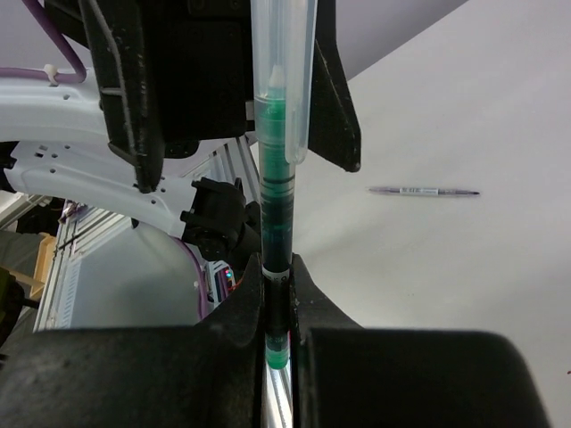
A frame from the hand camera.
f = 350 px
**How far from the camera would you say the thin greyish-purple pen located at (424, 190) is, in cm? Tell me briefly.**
Around 45.0 centimeters.

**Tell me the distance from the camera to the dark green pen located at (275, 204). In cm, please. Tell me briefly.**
Looks like 10.0 centimeters.

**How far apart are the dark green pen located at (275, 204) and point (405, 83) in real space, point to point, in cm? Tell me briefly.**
About 55.5 centimeters.

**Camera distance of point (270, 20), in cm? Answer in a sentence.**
I'd estimate 6.8 centimeters.

